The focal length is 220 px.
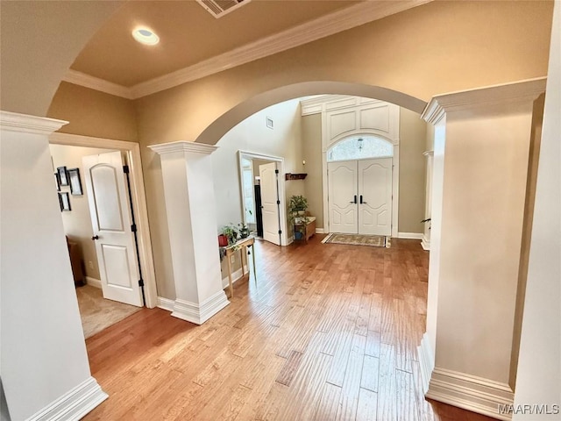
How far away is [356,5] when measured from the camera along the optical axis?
150cm

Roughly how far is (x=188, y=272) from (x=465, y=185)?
2627mm

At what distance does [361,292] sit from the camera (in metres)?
3.01

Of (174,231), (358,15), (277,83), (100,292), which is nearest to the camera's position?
(358,15)

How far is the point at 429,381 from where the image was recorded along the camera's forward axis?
1.55m

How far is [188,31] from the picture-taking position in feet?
5.46

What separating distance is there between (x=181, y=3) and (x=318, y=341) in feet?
9.34

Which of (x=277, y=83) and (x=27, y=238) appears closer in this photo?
(x=27, y=238)

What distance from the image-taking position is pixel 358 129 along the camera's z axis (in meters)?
5.73

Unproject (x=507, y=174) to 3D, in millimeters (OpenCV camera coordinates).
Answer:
(1280, -205, 1243)

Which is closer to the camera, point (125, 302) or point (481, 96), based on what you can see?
point (481, 96)

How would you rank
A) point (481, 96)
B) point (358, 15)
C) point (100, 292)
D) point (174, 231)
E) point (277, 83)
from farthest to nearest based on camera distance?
1. point (100, 292)
2. point (174, 231)
3. point (277, 83)
4. point (358, 15)
5. point (481, 96)

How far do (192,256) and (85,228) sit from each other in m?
2.31

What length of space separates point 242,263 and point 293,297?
3.67ft

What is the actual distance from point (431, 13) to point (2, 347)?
318 centimetres

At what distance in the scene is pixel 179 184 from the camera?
94.8 inches

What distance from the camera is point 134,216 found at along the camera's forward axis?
2.70m

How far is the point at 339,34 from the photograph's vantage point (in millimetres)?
1642

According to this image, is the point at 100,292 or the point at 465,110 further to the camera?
the point at 100,292

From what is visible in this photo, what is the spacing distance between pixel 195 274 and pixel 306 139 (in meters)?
5.08

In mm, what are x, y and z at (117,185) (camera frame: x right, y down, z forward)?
(-1961, -301, 2664)

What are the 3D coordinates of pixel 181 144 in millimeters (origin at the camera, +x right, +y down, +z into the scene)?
(-1012, -679, 2268)

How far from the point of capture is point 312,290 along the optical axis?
10.2 feet
